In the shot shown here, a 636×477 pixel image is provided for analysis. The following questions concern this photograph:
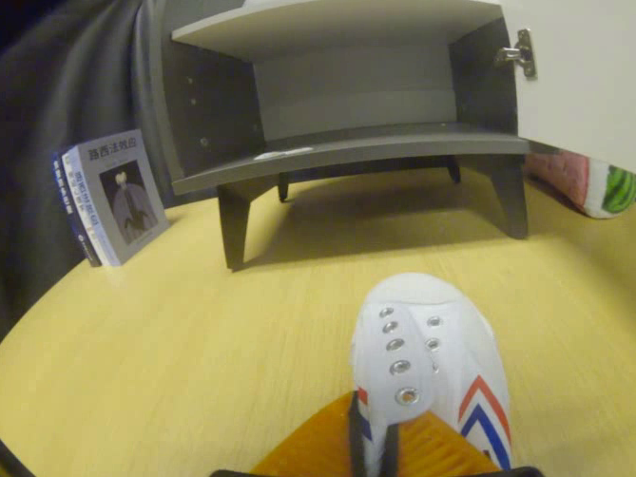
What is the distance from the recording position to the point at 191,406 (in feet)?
0.580

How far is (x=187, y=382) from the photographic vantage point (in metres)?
0.201

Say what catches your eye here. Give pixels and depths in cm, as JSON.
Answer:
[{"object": "grey shoe cabinet", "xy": [341, 76], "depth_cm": 46.3}, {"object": "yellow wooden table", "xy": [161, 352], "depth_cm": 24.1}]

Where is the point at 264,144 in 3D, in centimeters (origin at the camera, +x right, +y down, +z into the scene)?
(-9.0, -17.2, 47.7)

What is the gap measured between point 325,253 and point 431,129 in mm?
219

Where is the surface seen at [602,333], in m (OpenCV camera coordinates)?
(0.209, 0.075, 0.149)

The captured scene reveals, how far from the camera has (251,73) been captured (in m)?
0.456

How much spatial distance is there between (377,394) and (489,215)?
0.353 meters

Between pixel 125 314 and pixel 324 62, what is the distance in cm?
51.5

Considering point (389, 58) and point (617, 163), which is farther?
point (389, 58)

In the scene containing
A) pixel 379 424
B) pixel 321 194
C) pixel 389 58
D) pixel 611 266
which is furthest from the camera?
pixel 321 194

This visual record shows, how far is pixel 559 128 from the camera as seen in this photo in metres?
0.176

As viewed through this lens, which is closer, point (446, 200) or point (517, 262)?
point (517, 262)

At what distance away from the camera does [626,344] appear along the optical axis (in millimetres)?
129

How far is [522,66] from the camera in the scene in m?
0.196

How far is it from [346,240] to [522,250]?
205 millimetres

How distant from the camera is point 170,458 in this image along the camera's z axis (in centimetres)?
13.3

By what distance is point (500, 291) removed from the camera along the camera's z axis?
0.228 metres
